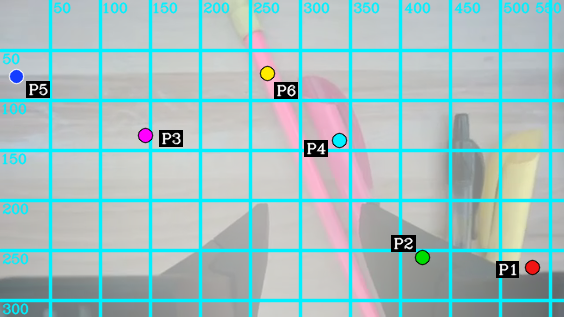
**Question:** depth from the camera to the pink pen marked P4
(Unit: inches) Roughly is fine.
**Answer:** approx. 5 in

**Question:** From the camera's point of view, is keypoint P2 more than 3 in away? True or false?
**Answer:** false

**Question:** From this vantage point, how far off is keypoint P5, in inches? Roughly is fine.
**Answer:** approx. 5 in

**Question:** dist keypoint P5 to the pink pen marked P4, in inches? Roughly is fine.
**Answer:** approx. 6 in

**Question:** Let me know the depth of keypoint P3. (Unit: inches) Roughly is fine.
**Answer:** approx. 5 in

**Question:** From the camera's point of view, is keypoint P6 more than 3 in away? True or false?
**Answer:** true

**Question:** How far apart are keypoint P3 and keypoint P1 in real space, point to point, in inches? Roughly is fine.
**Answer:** approx. 8 in

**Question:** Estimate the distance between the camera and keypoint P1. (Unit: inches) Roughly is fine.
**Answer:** approx. 5 in

